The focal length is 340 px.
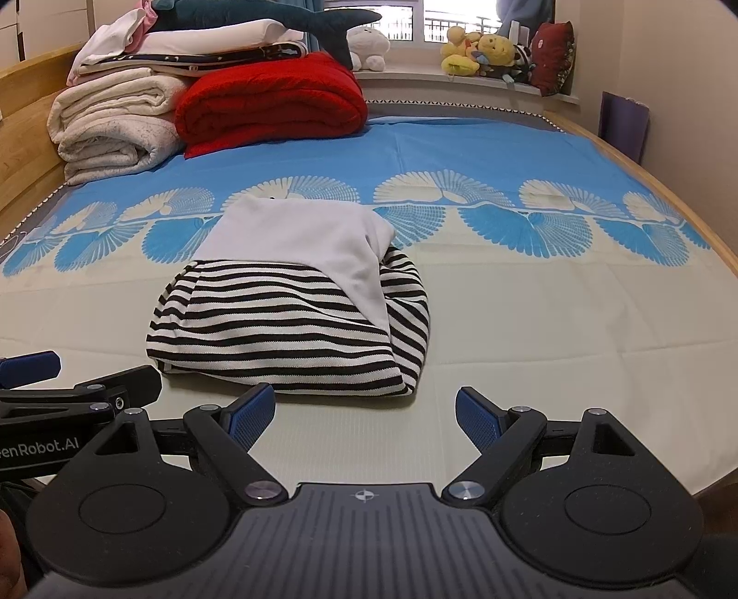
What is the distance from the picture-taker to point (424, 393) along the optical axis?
322 mm

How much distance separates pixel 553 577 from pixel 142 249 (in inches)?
27.24

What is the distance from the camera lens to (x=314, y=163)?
0.775m

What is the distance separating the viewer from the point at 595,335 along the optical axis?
1.193 feet

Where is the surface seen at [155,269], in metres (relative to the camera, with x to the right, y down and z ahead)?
(-0.349, -0.067, 0.491)

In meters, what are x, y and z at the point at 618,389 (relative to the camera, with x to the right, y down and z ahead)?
(0.281, 0.089, 0.305)

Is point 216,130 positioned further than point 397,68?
No

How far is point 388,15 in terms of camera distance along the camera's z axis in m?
1.572

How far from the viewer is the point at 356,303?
34.4 cm

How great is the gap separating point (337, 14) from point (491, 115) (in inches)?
27.44

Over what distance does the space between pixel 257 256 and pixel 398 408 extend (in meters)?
0.223

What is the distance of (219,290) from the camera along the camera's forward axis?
33.0cm

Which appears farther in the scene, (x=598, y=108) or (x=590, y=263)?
(x=598, y=108)

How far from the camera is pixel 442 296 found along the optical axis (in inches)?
16.60

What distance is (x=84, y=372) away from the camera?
0.339 meters

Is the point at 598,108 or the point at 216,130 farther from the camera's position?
the point at 598,108

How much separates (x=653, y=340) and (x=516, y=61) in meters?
1.433

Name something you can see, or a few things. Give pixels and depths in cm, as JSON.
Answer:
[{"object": "red blanket", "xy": [271, 99], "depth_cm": 80.6}]
